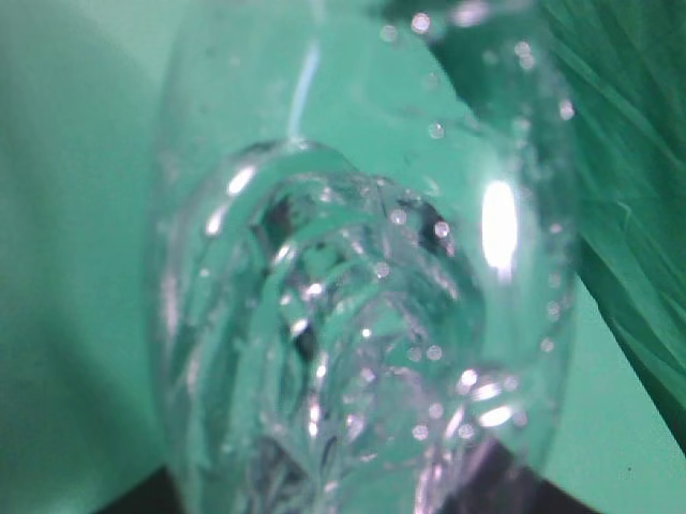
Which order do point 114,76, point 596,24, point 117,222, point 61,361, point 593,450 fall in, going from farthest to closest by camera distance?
point 596,24
point 593,450
point 114,76
point 117,222
point 61,361

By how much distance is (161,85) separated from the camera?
247mm

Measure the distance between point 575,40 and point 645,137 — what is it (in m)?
0.083

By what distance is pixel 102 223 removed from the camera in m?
0.201

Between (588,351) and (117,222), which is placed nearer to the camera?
(117,222)

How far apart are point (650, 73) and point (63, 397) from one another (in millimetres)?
374

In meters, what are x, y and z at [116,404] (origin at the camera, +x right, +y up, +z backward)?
(-0.076, -0.055, -0.175)

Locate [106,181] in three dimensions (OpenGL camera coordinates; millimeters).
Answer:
(-94, 22, -209)

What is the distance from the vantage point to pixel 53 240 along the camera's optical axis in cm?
18.8

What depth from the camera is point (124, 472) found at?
16.8 centimetres

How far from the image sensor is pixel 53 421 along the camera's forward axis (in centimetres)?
16.3

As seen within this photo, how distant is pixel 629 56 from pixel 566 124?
0.058 metres

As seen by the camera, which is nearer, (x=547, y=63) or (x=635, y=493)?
(x=635, y=493)

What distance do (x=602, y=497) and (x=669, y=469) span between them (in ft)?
0.258

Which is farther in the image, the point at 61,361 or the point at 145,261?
the point at 145,261

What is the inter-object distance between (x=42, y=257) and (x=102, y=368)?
4.4 centimetres

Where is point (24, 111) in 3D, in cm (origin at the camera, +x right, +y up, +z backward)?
(-12.3, 4.8, -20.4)

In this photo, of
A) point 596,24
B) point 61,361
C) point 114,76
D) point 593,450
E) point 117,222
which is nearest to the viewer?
point 61,361

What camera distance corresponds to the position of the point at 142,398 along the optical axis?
0.181 metres

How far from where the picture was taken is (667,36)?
335 mm

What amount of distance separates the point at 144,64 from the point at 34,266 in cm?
11.3

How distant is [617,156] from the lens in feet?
1.216

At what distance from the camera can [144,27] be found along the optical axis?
0.258 meters
